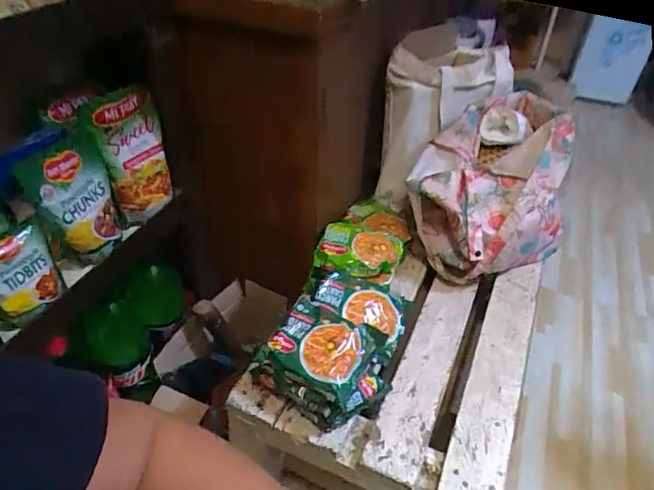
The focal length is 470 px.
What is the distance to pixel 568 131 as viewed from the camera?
0.745m

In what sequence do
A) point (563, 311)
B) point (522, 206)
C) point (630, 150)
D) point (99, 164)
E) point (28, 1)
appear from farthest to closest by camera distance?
point (630, 150), point (563, 311), point (522, 206), point (99, 164), point (28, 1)

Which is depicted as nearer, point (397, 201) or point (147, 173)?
point (147, 173)

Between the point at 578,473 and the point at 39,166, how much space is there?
1.058 meters

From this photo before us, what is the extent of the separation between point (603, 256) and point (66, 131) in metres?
1.354

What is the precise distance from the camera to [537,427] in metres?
0.958

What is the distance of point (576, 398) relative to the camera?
39.95 inches

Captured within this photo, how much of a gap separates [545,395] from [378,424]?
21.53 inches

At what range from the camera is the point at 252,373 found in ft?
2.181

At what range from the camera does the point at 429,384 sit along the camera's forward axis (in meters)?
0.677

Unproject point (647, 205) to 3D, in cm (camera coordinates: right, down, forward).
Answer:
(107.5, -13.1, 158.5)

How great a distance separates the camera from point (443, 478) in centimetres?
58.6

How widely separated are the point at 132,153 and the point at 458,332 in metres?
0.563

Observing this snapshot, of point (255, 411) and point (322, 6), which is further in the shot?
point (255, 411)

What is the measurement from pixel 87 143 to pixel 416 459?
1.977 ft

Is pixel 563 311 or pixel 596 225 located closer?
pixel 563 311

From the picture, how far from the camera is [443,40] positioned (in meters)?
0.892

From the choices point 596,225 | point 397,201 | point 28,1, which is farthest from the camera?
point 596,225

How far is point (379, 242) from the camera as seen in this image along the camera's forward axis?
2.527ft

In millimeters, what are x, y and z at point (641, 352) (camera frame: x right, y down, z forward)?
(754, 257, 1132)

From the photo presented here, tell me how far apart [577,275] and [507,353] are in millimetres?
689

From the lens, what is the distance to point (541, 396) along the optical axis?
0.997 m

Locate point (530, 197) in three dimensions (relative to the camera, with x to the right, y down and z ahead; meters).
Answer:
(0.312, -0.072, 0.723)
